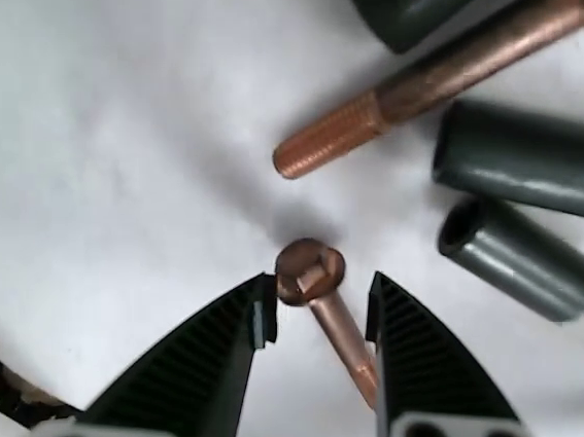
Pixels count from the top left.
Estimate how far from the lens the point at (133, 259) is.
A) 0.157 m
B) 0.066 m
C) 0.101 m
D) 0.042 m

A

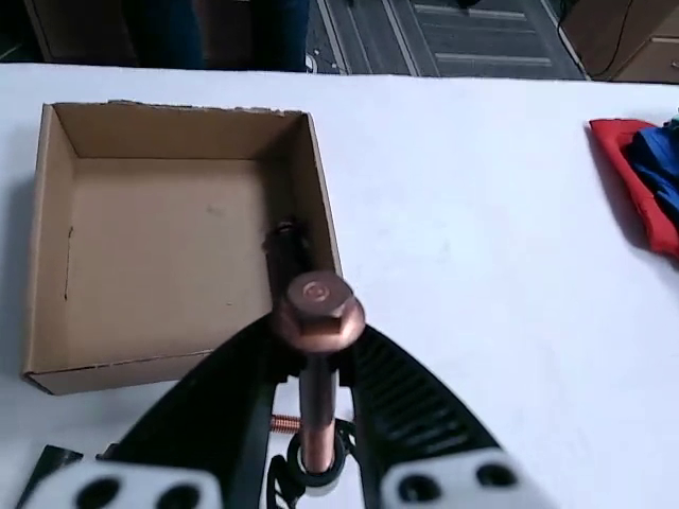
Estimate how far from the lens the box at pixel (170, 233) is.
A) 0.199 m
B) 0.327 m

B

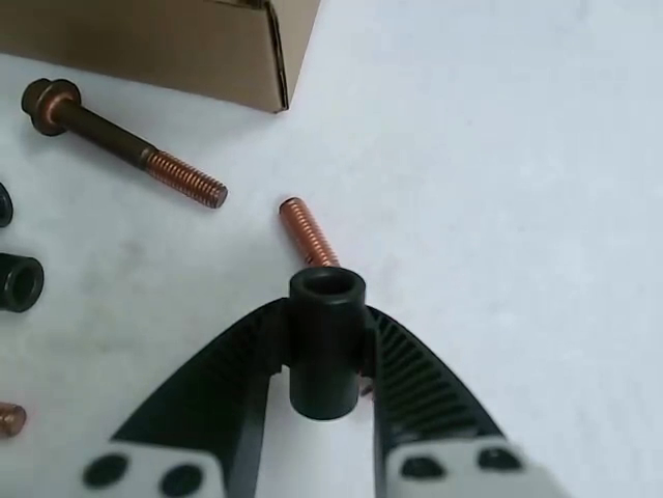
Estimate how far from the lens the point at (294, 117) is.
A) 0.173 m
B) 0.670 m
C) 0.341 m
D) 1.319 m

A

